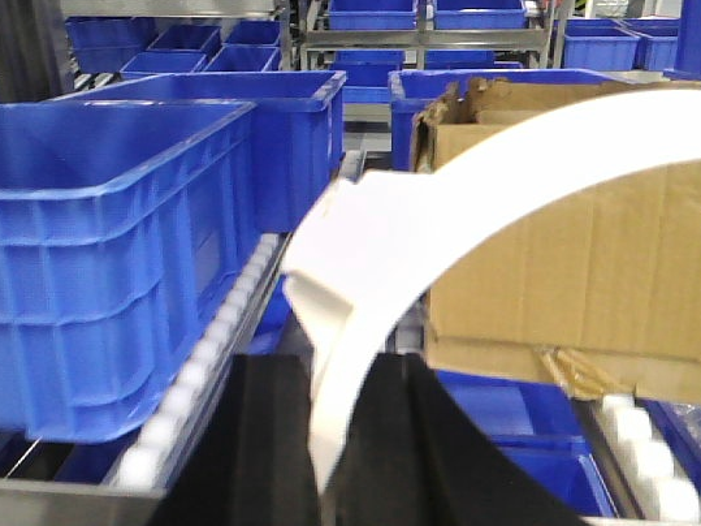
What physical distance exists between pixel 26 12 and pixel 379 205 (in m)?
0.866

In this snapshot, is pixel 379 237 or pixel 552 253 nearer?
pixel 379 237

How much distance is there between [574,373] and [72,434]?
0.331m

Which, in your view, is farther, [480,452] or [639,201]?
[639,201]

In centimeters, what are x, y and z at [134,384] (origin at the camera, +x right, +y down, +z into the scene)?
(-13.7, 7.7, 40.8)

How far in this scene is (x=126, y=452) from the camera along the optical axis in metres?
0.418

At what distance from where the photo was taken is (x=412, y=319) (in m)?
0.599

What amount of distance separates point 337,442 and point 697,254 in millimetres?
376

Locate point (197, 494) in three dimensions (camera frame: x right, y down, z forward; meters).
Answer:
(-0.018, 0.027, 0.076)

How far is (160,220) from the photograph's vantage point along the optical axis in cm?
42.4

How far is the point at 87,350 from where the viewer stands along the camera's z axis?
1.230 ft

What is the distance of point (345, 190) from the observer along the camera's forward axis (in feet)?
0.368

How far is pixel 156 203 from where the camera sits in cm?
41.2

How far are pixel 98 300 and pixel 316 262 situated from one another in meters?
0.298

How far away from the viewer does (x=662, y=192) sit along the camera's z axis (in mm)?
396

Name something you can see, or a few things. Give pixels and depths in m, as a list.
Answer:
- cardboard box [611, 274]: 0.424 m
- blue bin [77, 261]: 0.352 m
- white curved PVC pipe [509, 162]: 0.108 m

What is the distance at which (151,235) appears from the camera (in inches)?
15.98

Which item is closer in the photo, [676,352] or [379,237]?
[379,237]
